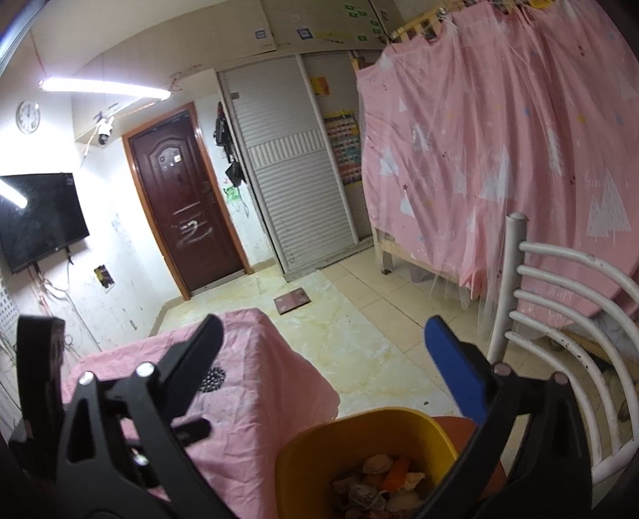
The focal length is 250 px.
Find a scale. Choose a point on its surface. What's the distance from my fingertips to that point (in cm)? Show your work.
Where the fingertips would meet: pixel (325, 319), depth ~ 12.9 cm
Scale: pixel (292, 302), depth ~ 189.0 cm
Ahead = object depth - fingertip depth = 189.0 - 12.9 = 176.1 cm
Right of the fingertips ~ -25.0 cm
Down from the fingertips ~ 35.7 cm
Distance = sqrt(ahead**2 + right**2 + down**2) = sqrt(176.1**2 + (-25.0)**2 + 35.7**2) = 181.4 cm
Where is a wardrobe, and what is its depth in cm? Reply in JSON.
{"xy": [296, 192], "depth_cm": 204.5}
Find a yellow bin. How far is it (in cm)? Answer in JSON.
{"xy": [360, 447], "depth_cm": 30.9}
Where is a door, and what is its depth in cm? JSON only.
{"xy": [180, 200], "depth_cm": 233.2}
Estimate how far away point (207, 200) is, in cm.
245.7
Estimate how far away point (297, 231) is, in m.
2.15
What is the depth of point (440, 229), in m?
1.16
